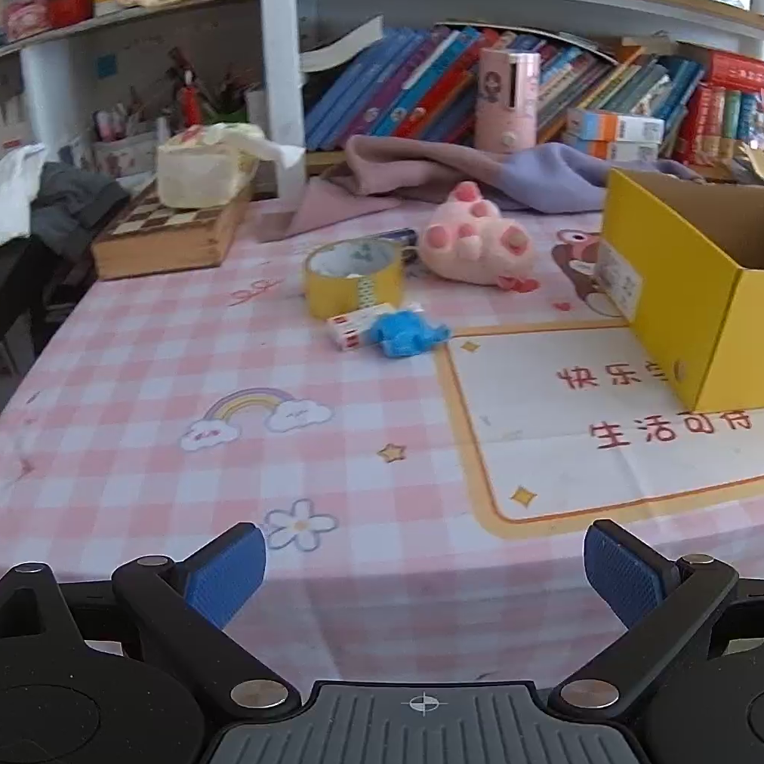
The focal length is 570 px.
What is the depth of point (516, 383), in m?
0.41
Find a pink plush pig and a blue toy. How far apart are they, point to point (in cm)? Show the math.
Pink plush pig: pixel (479, 241), depth ≈ 48.4 cm
Blue toy: pixel (409, 333), depth ≈ 42.1 cm
Offset in the image plane ≈ 10.7 cm
Depth offset = 48.4 - 42.1 = 6.3 cm
Total distance = √(offset in the image plane² + depth offset²) = √(10.7² + 6.3²) = 12.4 cm
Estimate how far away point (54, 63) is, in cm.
64.8
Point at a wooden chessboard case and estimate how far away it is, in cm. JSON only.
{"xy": [165, 234], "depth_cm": 52.5}
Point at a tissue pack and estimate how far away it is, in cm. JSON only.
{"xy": [206, 169], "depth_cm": 53.6}
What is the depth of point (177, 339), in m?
0.45
